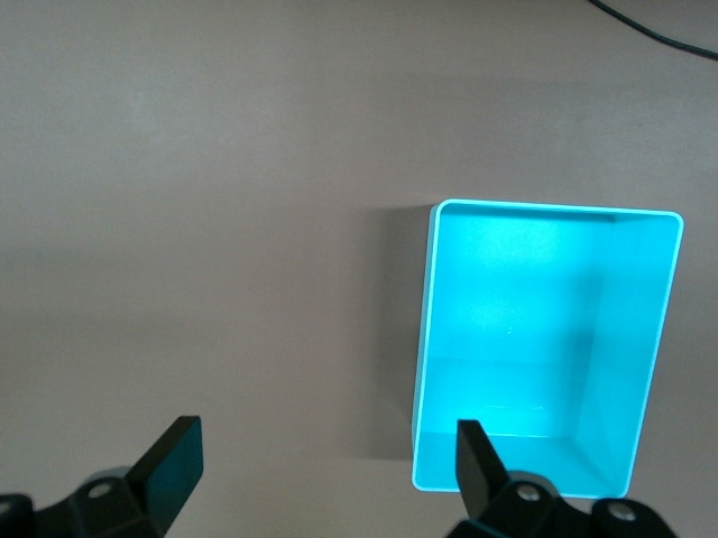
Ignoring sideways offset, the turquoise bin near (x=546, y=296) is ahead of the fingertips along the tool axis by 34.4 centimetres.
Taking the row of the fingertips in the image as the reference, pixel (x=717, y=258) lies above it.
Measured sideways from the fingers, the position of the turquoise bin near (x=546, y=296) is 23.2 centimetres to the right.
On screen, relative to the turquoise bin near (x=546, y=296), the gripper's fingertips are lower.
